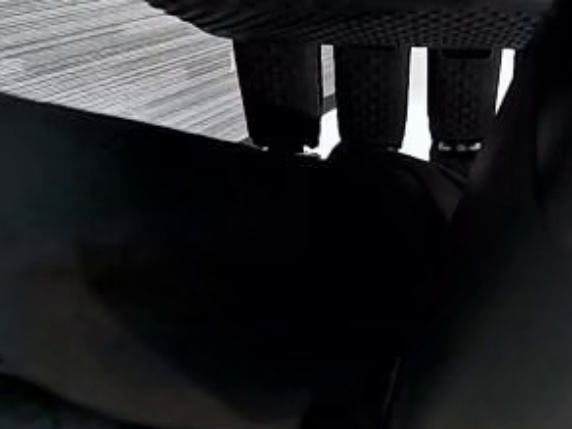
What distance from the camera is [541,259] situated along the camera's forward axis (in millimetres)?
57

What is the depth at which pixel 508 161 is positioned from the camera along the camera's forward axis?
61 mm

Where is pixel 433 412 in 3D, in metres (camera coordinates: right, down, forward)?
(0.019, 0.026, 0.078)

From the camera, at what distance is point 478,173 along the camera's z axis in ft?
0.223

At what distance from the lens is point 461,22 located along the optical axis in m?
0.087

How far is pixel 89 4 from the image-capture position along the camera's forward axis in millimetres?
865

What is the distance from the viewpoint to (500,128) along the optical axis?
2.50 inches

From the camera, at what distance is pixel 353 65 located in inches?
4.95

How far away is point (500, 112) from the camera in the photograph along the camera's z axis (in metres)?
0.065

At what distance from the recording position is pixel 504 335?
0.065 m
